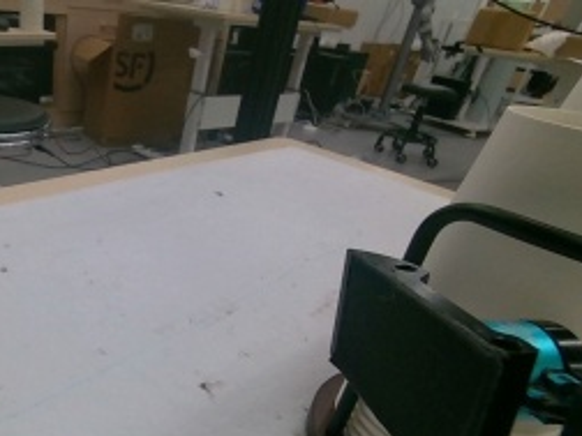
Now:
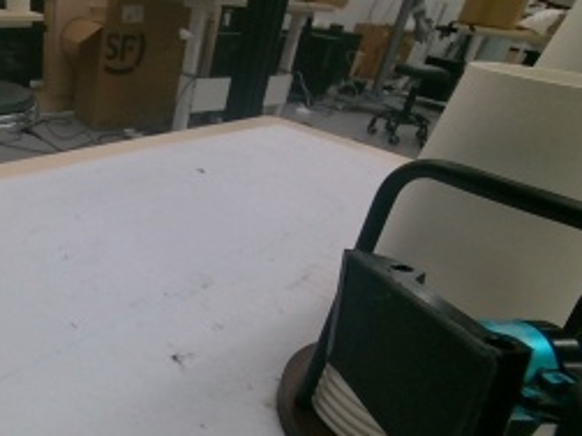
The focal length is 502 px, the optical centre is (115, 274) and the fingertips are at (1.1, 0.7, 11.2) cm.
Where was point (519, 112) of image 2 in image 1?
[554, 159]
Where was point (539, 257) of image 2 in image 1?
[573, 299]
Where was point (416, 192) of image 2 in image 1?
[456, 233]
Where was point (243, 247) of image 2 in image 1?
[265, 273]
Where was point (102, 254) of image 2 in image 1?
[126, 279]
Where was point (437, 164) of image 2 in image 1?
[477, 208]
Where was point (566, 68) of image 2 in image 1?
out of view
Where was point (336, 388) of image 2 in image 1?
[368, 421]
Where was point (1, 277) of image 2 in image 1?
[28, 301]
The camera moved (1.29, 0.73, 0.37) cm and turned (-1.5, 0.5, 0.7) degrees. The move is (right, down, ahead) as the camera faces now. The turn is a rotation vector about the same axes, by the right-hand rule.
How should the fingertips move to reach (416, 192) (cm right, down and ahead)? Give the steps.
Match in image 1: (456, 233)
Lens distortion: small
Without the rotation = (456, 233) rotated by (1.5, -0.5, -0.7) degrees = (450, 216)
Disparity in x = 450 - 416 = 34 px
Pixels from centre = 450 - 115 = 335 px
Depth = (focal length * move right - pixels from centre * move ahead) / disparity = (502 * 1.29 - 335 * 0.37) / 34 = (647.58 - 123.95) / 34 = 523.63 / 34 = 15.4 cm
Right of the camera = (x - centre x) * depth / focal length = (416 - 115) * 15.4 / 502 = 9.2 cm
Down from the camera = (y - centre y) * depth / focal length = (192 - 274) * 15.4 / 502 = -2.5 cm
From the fingertips = (right, down, depth) - fingertips = (9.2, -2.5, 15.4) - (1.1, 0.7, 11.2) = (8.1, -3.2, 4.2) cm
Between the fingers? no
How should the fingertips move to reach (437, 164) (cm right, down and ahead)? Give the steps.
Match in image 1: (477, 208)
Lens distortion: small
Without the rotation = (477, 208) rotated by (1.5, -0.5, -0.7) degrees = (471, 191)
Disparity in x = 471 - 437 = 34 px
Pixels from centre = 471 - 115 = 356 px
Depth = (focal length * move right - pixels from centre * move ahead) / disparity = (502 * 1.29 - 356 * 0.37) / 34 = (647.58 - 131.72) / 34 = 515.86 / 34 = 15.2 cm
Right of the camera ~ 9.9 cm
Down from the camera ~ -3.4 cm
From the fingertips = (right, down, depth) - fingertips = (9.9, -3.4, 15.2) - (1.1, 0.7, 11.2) = (8.8, -4.1, 4.0) cm
Between the fingers? no
